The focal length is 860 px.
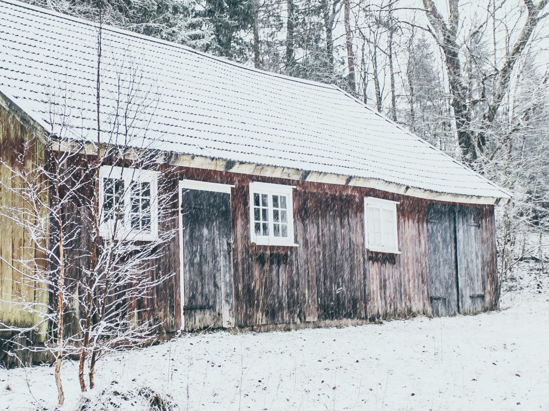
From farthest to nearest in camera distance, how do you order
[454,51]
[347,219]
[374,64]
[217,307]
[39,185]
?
[374,64] > [454,51] > [347,219] > [217,307] > [39,185]

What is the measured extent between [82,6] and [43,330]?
15.0 metres

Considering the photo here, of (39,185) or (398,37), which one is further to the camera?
(398,37)

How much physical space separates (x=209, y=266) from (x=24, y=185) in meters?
3.87

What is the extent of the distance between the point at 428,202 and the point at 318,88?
15.1 feet

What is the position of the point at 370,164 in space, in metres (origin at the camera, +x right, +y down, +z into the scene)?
(2.05, -0.89, 18.71)

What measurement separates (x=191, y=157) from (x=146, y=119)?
96 centimetres

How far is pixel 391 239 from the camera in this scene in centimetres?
1894

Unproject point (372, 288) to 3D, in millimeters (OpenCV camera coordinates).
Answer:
(2039, 1738, 18149)

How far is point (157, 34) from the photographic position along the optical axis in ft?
90.3

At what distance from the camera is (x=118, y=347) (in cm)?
1223

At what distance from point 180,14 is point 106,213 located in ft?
61.3

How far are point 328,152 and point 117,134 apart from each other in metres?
8.08

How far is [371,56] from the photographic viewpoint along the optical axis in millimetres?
38371

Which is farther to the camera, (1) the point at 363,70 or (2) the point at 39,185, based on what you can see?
(1) the point at 363,70

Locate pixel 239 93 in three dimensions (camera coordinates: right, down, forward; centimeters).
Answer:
(-76, -239, 1824)

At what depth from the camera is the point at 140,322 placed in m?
13.1

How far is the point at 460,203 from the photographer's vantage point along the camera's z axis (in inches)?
840

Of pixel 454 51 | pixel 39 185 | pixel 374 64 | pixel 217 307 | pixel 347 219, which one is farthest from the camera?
pixel 374 64

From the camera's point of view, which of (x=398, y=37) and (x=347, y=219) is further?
(x=398, y=37)

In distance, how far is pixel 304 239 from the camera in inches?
647

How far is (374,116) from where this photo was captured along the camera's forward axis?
76.8 ft

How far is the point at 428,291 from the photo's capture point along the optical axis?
65.3 ft
